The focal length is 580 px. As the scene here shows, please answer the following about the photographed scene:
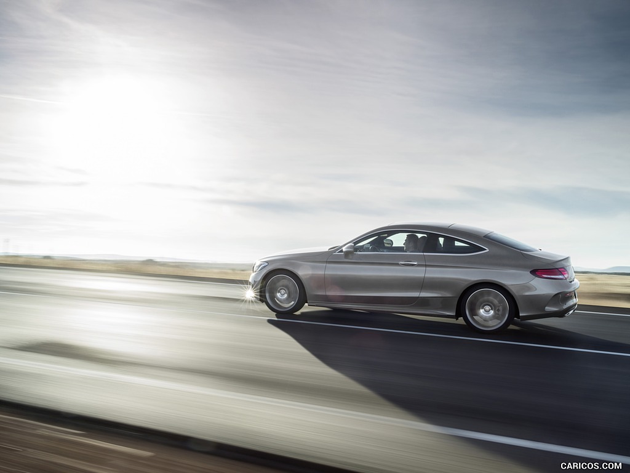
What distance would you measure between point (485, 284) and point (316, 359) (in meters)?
3.15

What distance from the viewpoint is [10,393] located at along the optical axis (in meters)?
4.83

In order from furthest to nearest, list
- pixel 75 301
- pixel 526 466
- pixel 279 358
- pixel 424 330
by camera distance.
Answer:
pixel 75 301
pixel 424 330
pixel 279 358
pixel 526 466

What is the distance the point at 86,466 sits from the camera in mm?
3232

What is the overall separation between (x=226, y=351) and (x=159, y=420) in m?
2.50

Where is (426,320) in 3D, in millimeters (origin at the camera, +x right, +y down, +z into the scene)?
(1838, 1382, 9469)

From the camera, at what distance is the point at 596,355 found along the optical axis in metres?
6.95

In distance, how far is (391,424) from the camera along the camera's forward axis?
4.33 m

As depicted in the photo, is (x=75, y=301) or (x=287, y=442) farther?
(x=75, y=301)

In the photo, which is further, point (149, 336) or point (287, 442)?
point (149, 336)

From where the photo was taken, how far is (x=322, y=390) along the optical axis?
5.19m

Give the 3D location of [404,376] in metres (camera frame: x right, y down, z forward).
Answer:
(0.90, 1.40, 5.76)

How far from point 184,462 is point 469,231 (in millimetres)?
6398

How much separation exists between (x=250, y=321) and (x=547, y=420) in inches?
208

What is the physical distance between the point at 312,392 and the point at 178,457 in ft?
5.90

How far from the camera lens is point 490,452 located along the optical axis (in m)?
3.83

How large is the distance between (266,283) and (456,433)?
19.6 ft

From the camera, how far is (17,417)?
4152mm

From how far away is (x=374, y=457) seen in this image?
3.70 meters

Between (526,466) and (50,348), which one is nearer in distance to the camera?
(526,466)

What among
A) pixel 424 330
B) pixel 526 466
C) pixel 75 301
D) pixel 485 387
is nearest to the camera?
pixel 526 466

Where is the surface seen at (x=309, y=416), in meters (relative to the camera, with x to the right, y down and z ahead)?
(-0.04, 1.39, 4.46)

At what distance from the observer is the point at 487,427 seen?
433 centimetres
